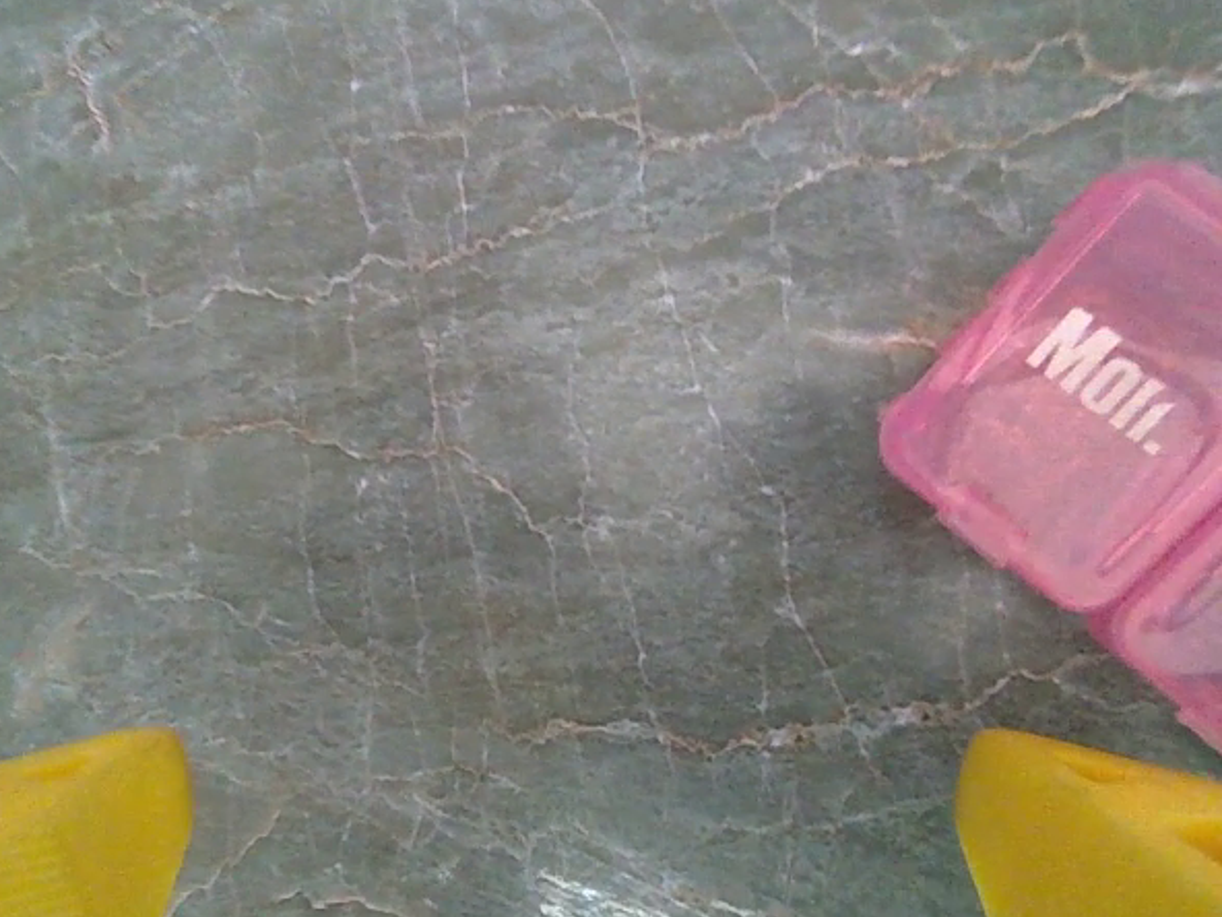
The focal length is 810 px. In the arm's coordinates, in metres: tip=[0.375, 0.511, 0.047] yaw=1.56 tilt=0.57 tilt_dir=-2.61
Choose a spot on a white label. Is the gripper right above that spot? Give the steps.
White label: at (1080, 358)
Where the gripper would land: (622, 717)
Offset right in the picture ≈ 0.055 m
Offset up in the picture ≈ 0.047 m
Picture right, in the arm's axes = (cos(yaw), sin(yaw)) = (cos(1.56), sin(1.56)) = (0.011, 1.000)
Picture up, in the arm's axes = (-sin(yaw), cos(yaw)) = (-1.000, 0.011)
Move = offset right × picture right + offset up × picture up = 0.055 × (0.011, 1.000) + 0.047 × (-1.000, 0.011) = (-0.046, 0.056) m
Target = tip + move = (0.375, 0.511) + (-0.046, 0.056) = (0.329, 0.567) m
Distance to move = √((-0.046)² + 0.056²) = 0.072 m
Lined up (within 0.02 m)? 0.072 ≥ 0.02, so no
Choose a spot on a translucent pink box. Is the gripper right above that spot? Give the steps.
Translucent pink box: at (1062, 430)
Where the gripper would land: (622, 717)
Offset right in the picture ≈ 0.053 m
Offset up in the picture ≈ 0.039 m
Picture right, in the arm's axes = (cos(yaw), sin(yaw)) = (cos(1.56), sin(1.56)) = (0.011, 1.000)
Picture up, in the arm's axes = (-sin(yaw), cos(yaw)) = (-1.000, 0.011)
Move = offset right × picture right + offset up × picture up = 0.053 × (0.011, 1.000) + 0.039 × (-1.000, 0.011) = (-0.038, 0.053) m
Target = tip + move = (0.375, 0.511) + (-0.038, 0.053) = (0.337, 0.564) m
Distance to move = √((-0.038)² + 0.053²) = 0.065 m
Lined up (within 0.02 m)? 0.065 ≥ 0.02, so no
